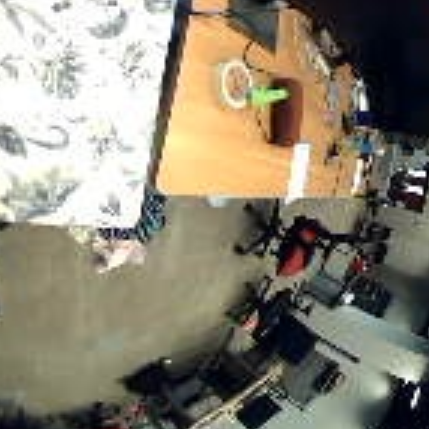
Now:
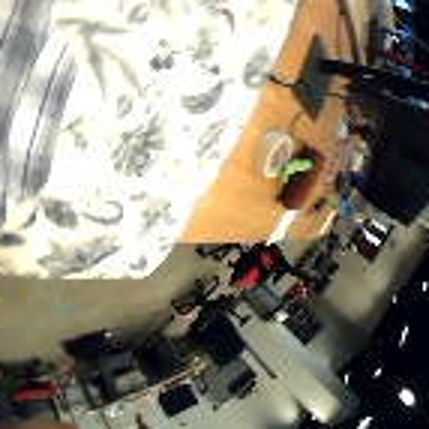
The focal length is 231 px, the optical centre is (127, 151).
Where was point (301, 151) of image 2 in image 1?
[271, 84]
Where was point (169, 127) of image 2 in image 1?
[85, 52]
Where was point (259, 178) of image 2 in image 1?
[227, 111]
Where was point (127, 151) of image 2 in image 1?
[54, 76]
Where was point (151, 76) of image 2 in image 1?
[55, 16]
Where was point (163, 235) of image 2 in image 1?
[125, 167]
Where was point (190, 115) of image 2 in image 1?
[100, 40]
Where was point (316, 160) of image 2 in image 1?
[291, 87]
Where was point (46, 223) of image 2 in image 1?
out of view
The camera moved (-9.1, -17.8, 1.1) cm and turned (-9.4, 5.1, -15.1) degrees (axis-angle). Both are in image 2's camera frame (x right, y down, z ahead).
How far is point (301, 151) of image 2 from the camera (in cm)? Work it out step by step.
Match in image 1: (271, 84)
Lens distortion: too large to triangulate
Depth ≈ 58.0 cm
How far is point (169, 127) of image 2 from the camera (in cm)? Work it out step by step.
Match in image 1: (85, 52)
Lens distortion: too large to triangulate
Depth ≈ 27.4 cm
